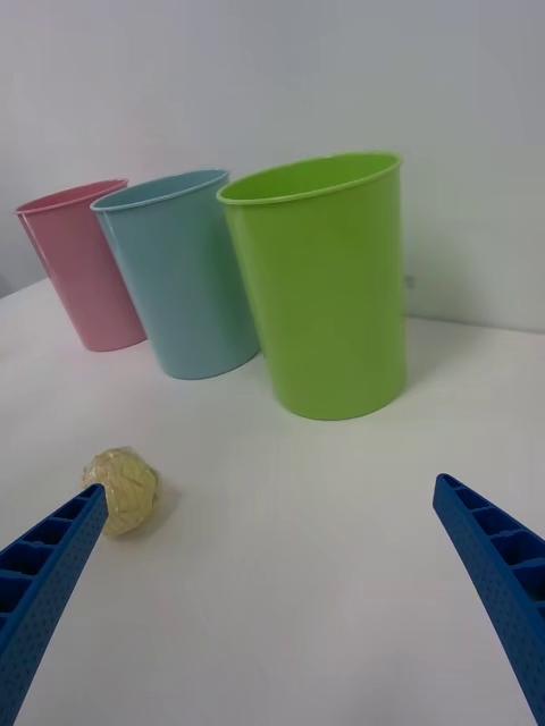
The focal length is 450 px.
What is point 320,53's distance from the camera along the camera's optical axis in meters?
0.481

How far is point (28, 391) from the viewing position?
630 mm

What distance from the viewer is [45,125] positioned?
0.805 m

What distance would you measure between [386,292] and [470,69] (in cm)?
23.2

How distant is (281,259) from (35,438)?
37.4 centimetres

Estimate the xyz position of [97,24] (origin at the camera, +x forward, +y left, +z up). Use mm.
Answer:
(625, 242, 486)

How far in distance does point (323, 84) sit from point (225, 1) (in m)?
0.152

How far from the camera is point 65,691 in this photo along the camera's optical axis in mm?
282

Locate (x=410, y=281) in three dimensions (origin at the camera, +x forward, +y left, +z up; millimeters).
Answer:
(567, -181, 108)

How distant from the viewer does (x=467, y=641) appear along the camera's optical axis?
0.261 m

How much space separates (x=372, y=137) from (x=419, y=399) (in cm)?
29.8

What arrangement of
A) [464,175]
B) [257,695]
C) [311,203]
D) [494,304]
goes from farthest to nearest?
[494,304] > [464,175] > [311,203] > [257,695]

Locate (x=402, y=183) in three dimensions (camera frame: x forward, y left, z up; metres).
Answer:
(0.506, -0.153, 0.209)

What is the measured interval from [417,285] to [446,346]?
93 mm

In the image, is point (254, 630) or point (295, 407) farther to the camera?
point (295, 407)

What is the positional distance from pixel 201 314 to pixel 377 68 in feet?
1.053

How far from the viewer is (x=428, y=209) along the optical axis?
0.506m

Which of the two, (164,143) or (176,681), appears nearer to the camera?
(176,681)

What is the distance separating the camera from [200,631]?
29.8 centimetres

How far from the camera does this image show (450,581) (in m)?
0.292

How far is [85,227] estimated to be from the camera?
1.887 ft

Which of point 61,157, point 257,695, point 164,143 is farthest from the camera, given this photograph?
point 61,157
